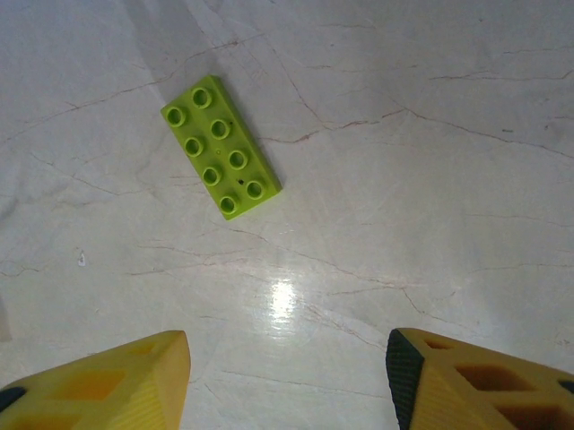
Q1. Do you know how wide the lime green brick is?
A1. 1.3 inches

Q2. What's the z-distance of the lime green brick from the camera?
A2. 6.6 inches

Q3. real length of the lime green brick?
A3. 2.5 inches

